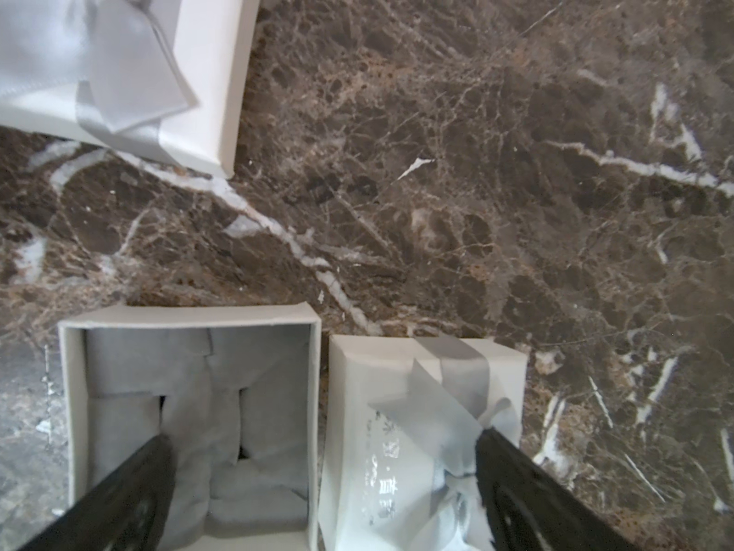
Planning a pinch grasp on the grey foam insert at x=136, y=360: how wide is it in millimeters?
~18 millimeters
